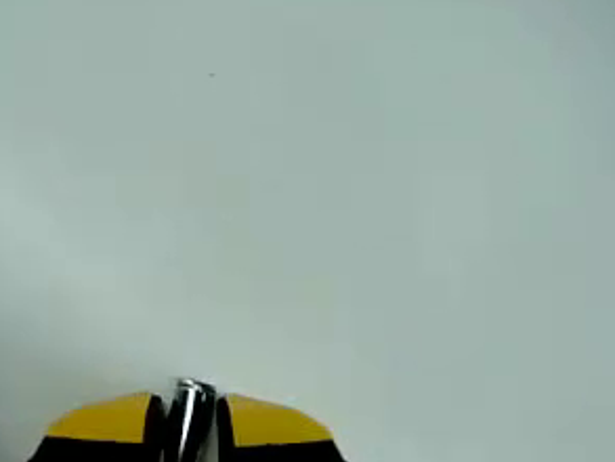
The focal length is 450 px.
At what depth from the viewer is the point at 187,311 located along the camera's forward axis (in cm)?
13.5

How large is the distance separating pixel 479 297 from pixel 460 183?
51 millimetres

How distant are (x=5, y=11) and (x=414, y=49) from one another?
22.8 centimetres

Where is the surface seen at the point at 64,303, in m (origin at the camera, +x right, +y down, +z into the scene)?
(-0.076, 0.025, 0.125)

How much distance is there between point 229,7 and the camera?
0.209 meters

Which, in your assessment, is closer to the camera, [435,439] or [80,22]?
[435,439]

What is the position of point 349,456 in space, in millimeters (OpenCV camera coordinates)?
(17, 70, 127)

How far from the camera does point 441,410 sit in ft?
0.461

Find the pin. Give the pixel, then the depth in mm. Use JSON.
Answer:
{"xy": [183, 458], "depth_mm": 110}

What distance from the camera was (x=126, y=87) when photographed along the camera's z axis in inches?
6.69

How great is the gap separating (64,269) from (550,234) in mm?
205

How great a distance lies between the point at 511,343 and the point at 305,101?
132mm

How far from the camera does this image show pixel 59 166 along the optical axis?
0.479 ft

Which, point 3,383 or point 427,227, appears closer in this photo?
point 3,383

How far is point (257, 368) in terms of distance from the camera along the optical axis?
13.3 cm

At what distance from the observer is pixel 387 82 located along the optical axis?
8.07 inches

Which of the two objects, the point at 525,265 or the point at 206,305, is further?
the point at 525,265

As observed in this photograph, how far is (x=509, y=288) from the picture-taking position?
0.169 m
